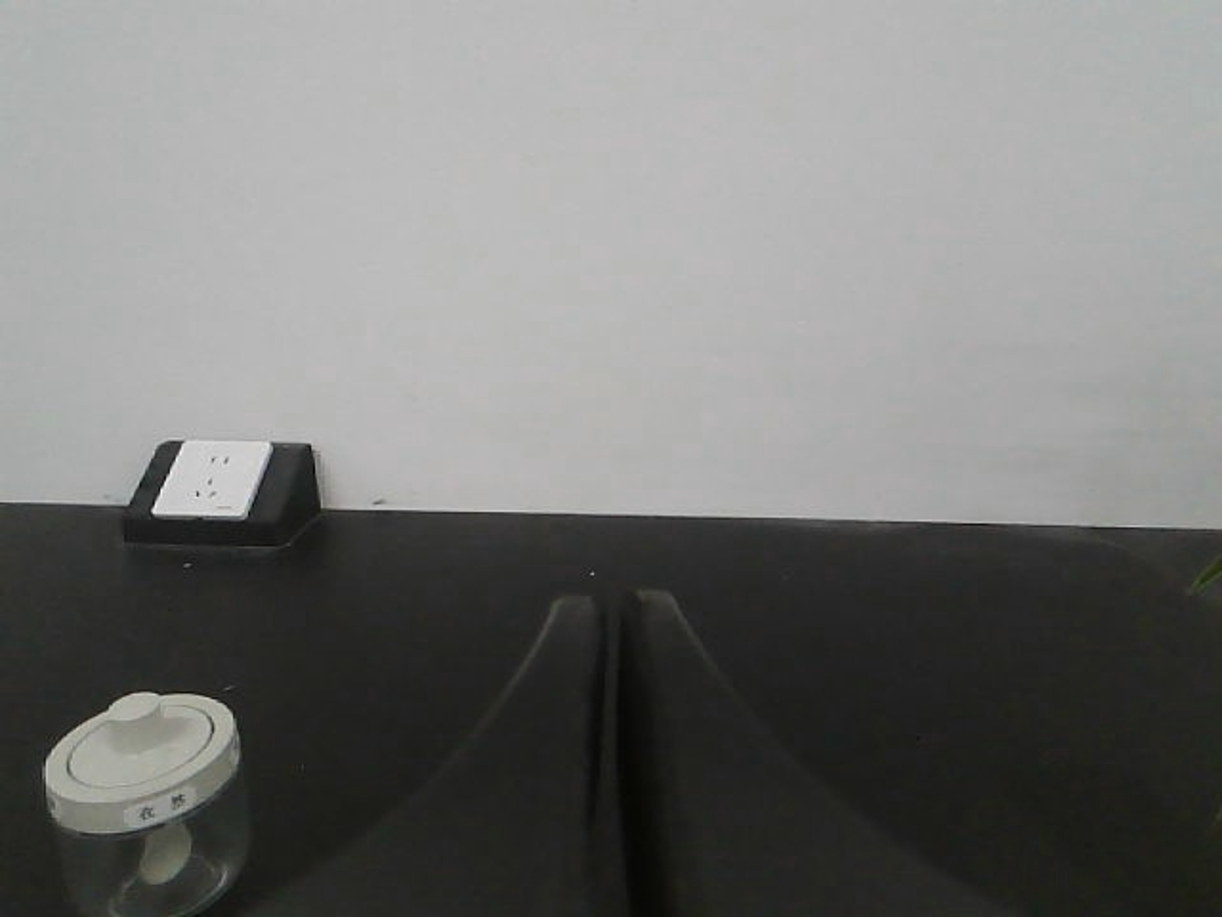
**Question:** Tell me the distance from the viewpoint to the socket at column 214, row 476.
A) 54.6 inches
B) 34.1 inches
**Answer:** B

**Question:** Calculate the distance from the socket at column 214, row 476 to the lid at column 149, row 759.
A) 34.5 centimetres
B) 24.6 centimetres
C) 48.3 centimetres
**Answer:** C

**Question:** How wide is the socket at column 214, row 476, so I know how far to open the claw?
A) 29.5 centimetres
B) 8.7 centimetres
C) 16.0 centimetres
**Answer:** B

